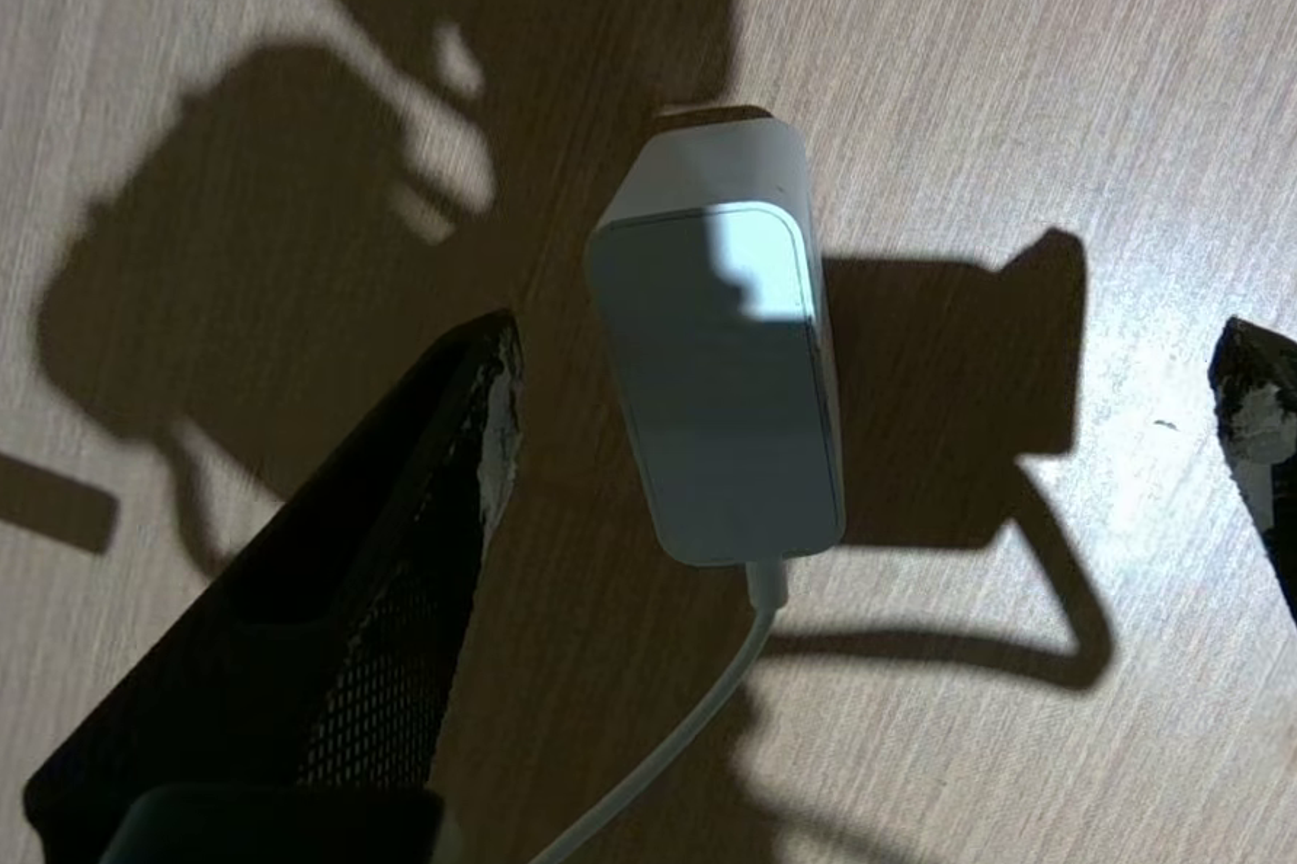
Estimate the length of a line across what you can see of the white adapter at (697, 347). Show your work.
Actual size ≈ 2.8 cm
Opposite edges: (611, 360), (827, 330)
Size in pixels = √((827 − 611)² + (360 − 330)²) = 218 px
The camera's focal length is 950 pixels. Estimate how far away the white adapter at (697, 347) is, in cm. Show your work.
Distance from the camera = focal length × actual size / size in pixels = 950 × 2.8 / 218 = 12.2 cm
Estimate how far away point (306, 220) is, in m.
0.176
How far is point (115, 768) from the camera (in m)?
0.062
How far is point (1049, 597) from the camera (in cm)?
17.6
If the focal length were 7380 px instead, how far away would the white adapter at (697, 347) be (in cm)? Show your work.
Distance from the camera = focal length × actual size / size in pixels = 7380 × 2.8 / 218 = 94.8 cm
